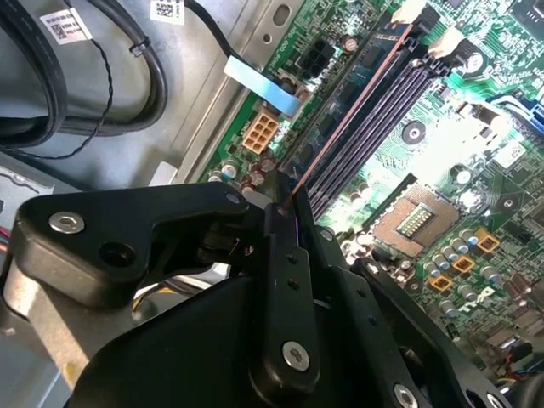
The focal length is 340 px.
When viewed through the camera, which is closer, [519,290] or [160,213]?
[160,213]

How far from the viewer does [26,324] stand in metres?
0.069

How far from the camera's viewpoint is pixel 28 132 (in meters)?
0.154

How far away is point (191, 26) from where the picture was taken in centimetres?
15.9

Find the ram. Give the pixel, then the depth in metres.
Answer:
(348, 110), 0.157 metres

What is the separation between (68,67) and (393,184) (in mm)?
179

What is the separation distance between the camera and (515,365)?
22.1 cm

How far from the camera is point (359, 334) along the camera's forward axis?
0.249 ft

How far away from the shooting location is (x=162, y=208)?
88 millimetres

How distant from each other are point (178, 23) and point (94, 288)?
0.452 ft

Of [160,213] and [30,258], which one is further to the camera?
[160,213]

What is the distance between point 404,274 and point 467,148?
3.33 inches

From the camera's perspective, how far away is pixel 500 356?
0.771 feet

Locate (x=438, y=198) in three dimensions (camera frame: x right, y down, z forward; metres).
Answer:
(0.093, -0.003, 0.187)

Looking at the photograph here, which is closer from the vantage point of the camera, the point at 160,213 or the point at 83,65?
the point at 160,213

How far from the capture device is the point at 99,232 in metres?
0.071

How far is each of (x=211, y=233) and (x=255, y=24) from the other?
0.108 metres

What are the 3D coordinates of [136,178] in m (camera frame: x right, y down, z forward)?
(-0.079, -0.015, 0.196)
